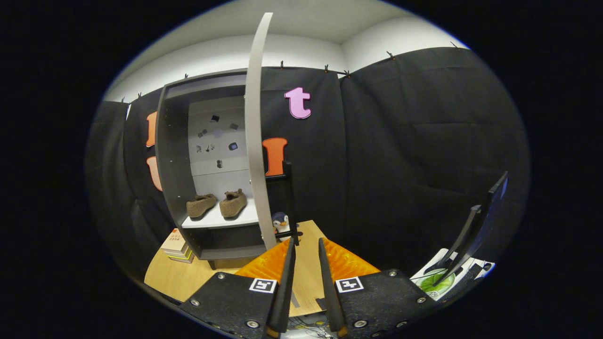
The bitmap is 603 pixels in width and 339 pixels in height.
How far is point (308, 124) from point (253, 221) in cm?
76.1

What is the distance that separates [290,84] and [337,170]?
769 mm

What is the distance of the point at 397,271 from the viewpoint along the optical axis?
0.201ft

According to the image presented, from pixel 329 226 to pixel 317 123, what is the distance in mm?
924

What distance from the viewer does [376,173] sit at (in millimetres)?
933

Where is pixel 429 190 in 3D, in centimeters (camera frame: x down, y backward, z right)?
(9.0, -61.6, 65.9)

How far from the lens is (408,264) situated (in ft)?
2.282

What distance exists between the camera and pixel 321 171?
1.069 metres

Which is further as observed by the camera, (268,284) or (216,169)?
(216,169)

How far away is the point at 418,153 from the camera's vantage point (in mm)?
654

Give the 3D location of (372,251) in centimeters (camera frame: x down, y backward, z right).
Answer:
(69.4, -100.5, 53.7)

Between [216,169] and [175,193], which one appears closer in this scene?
[175,193]

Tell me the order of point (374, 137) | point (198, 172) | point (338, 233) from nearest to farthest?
point (198, 172) < point (374, 137) < point (338, 233)

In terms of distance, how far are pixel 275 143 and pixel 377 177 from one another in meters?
0.697

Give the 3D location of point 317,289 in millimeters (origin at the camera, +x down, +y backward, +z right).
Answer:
(499, -433, 49)

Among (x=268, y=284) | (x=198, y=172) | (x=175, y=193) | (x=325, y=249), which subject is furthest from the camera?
(x=198, y=172)

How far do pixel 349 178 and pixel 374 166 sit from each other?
25.1 centimetres

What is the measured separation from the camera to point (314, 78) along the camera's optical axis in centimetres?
89.1

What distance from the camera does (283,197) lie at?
1.037 m

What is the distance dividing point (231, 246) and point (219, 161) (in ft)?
1.507

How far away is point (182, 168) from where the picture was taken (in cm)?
53.0

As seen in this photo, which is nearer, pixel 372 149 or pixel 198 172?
pixel 198 172

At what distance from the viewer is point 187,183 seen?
0.559 metres
